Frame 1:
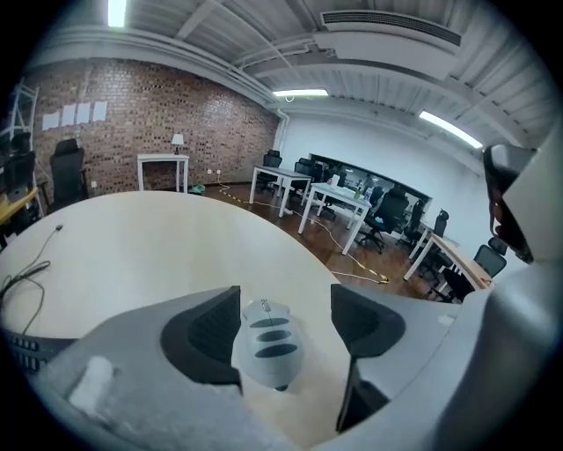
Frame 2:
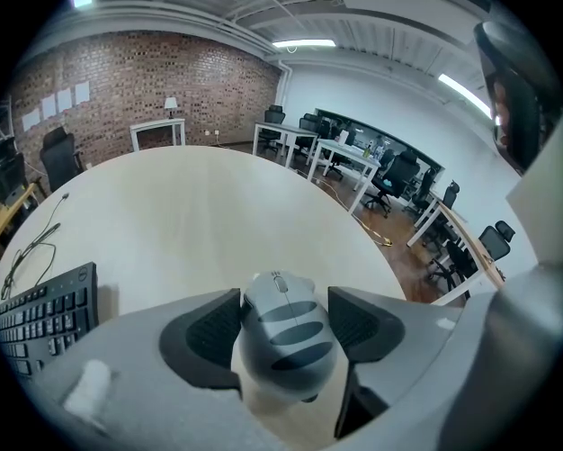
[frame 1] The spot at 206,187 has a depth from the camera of 2.82 meters.
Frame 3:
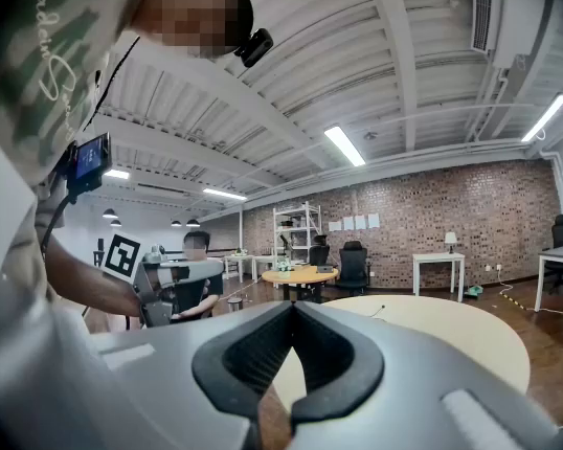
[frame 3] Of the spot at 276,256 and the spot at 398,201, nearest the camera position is the spot at 398,201.
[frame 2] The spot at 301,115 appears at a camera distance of 3.02 meters.
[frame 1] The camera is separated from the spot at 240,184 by 3.61 meters.
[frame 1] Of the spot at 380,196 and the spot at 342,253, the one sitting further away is the spot at 380,196.
